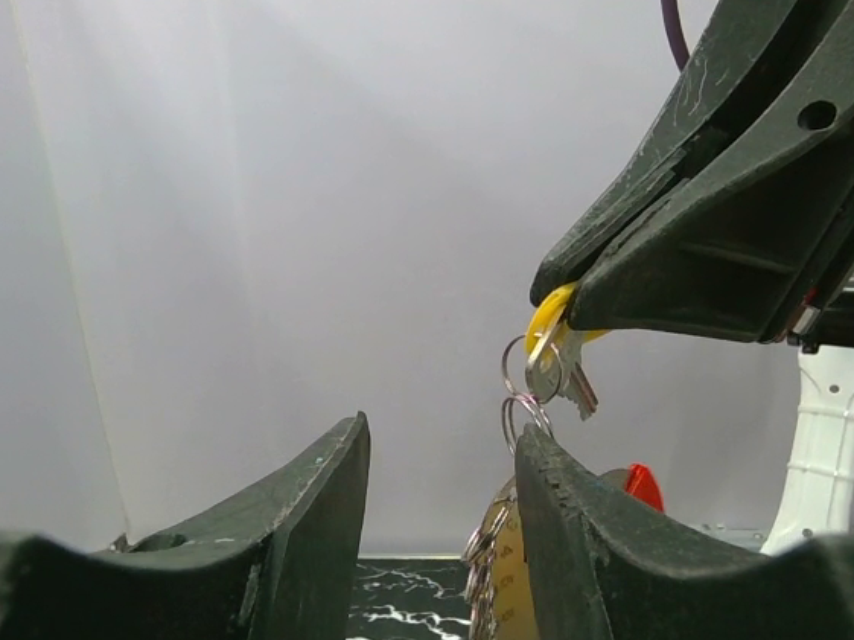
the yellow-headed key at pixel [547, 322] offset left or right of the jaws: Right 2.7 cm.
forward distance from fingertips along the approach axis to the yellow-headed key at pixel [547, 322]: 2.0 cm.
